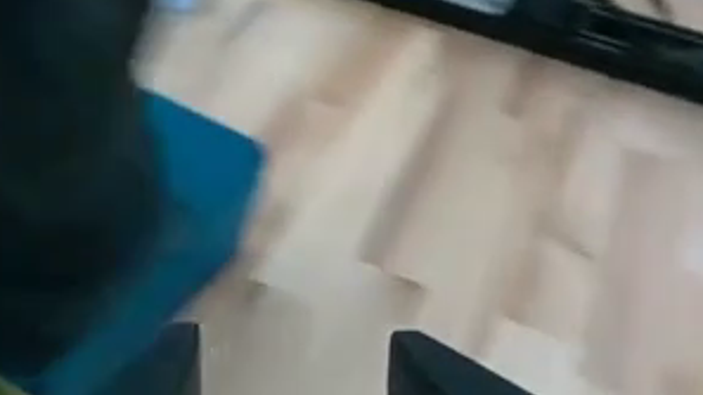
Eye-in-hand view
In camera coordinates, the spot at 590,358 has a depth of 43.2 cm.
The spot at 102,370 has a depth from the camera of 33.2 cm.
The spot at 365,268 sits 45.0 cm from the camera.
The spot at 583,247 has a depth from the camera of 49.5 cm.
